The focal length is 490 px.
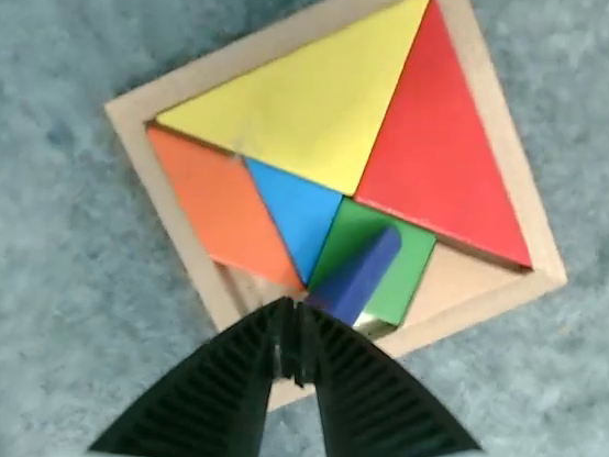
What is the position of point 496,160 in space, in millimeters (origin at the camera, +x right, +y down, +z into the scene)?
(65, -23, 164)

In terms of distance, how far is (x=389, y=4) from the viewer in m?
0.15

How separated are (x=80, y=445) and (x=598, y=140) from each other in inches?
8.74

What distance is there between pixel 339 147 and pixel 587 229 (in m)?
0.10

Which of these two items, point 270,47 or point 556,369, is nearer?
point 270,47

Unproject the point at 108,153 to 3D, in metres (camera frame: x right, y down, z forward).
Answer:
(-0.067, -0.026, 0.173)

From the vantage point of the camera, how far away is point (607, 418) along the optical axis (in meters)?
0.19

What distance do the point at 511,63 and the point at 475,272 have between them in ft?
0.24

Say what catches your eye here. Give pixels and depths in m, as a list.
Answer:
- red triangle [442,159]: 0.163 m
- square wooden tray [130,134]: 0.163 m
- green square [403,270]: 0.170 m
- orange parallelogram [222,210]: 0.168 m
- yellow triangle [295,106]: 0.160 m
- light blue triangle [299,210]: 0.167 m

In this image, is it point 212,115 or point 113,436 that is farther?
point 212,115

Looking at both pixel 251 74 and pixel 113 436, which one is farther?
pixel 251 74

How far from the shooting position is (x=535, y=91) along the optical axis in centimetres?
16.8

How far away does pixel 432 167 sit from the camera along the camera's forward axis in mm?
163

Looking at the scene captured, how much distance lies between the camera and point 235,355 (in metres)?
0.10

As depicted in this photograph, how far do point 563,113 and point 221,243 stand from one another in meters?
0.13

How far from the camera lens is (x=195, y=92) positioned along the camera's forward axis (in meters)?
0.16

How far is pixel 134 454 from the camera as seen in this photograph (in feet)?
0.26

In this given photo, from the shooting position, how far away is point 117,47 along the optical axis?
6.54 inches
